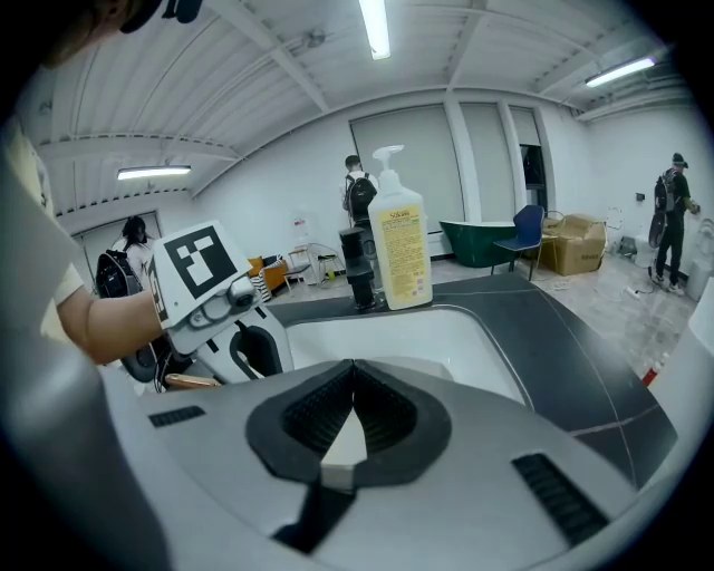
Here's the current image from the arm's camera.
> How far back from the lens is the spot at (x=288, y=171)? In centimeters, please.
263.4
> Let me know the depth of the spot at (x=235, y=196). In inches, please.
115.5
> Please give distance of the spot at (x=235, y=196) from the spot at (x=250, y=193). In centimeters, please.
42.8
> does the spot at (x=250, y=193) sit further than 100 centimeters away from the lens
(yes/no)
yes
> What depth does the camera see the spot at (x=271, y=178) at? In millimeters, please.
2721
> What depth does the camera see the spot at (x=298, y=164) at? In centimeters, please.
256.9
